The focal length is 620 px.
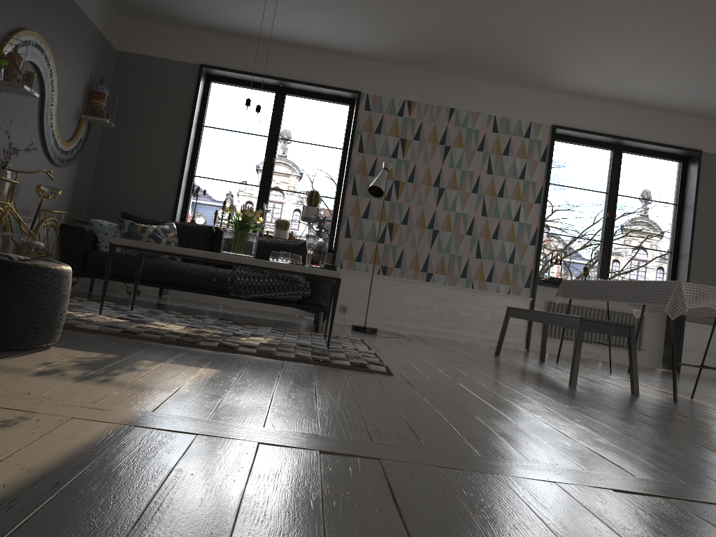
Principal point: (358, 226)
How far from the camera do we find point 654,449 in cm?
231

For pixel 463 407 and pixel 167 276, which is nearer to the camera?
pixel 463 407

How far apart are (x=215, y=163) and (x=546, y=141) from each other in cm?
3250

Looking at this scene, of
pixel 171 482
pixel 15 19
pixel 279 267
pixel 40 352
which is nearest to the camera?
pixel 171 482

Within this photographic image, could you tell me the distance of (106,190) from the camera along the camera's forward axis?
6.76 m

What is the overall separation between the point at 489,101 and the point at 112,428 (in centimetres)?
636

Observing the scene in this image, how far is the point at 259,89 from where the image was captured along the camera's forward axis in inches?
283

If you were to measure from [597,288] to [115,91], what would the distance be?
5.38 meters

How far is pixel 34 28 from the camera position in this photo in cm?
503

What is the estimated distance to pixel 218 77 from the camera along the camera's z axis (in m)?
7.16

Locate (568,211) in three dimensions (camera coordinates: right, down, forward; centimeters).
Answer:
(1332, -93, 3923)

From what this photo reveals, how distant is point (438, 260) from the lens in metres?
6.99

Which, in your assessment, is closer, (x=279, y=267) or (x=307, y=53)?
(x=279, y=267)

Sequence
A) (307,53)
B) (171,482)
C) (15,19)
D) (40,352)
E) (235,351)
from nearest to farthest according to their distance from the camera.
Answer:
(171,482)
(40,352)
(235,351)
(15,19)
(307,53)

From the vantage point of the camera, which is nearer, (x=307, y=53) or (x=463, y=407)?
(x=463, y=407)

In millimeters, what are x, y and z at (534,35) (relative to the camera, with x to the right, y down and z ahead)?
(1657, -1791, 5805)

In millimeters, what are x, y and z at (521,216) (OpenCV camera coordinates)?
(1876, -113, 7108)

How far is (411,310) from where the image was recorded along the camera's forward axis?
272 inches

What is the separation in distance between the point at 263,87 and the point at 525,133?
3094 mm

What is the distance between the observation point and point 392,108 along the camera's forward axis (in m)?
7.09

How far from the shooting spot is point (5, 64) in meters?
3.88

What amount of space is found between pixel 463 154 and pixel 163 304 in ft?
12.0

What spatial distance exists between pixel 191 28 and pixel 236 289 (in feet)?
11.2
